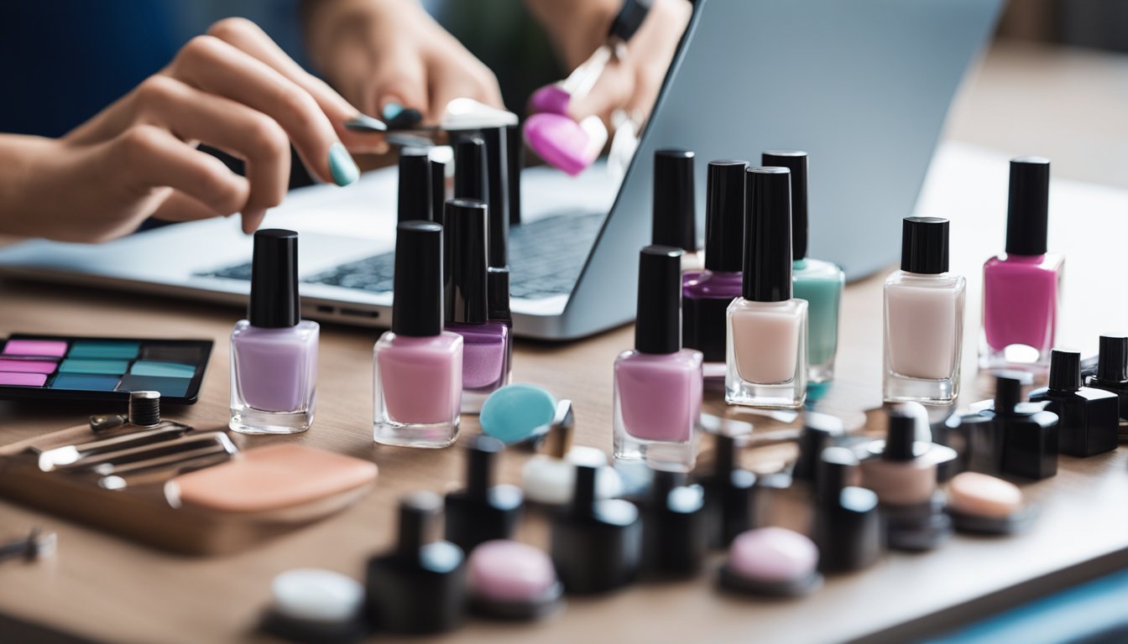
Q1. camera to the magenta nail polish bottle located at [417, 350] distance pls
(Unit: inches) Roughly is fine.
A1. I'd estimate 25 inches.

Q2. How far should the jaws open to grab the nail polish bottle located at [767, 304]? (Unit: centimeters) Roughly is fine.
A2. About 3 centimeters.

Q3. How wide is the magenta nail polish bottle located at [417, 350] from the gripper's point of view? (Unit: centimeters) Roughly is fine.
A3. That'd be about 3 centimeters.

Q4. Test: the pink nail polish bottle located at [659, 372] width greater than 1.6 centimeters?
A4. yes

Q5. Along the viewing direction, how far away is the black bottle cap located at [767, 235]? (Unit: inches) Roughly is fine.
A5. Close to 26 inches.

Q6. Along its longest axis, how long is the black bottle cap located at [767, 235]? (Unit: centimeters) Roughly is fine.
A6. Approximately 5 centimeters.

